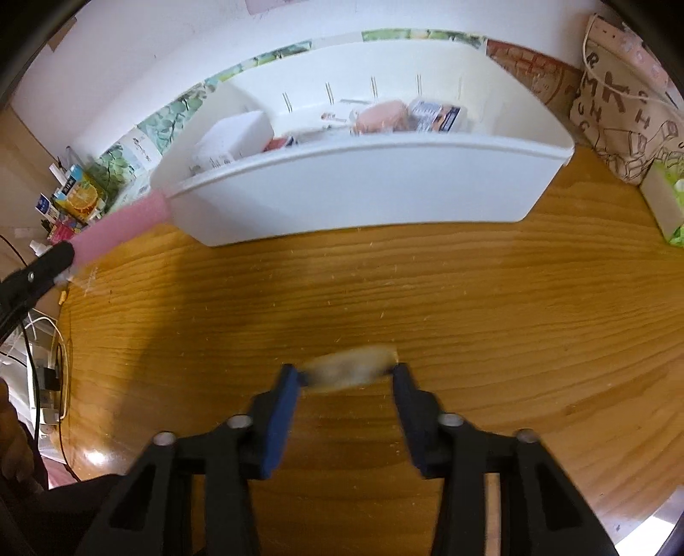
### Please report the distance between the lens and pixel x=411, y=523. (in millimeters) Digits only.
118

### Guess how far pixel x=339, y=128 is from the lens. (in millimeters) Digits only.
229

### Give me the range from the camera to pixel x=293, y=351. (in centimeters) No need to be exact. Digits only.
17

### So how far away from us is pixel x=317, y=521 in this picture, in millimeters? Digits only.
128

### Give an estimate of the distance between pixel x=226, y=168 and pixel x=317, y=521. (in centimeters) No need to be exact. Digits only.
23

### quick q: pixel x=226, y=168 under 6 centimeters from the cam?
no

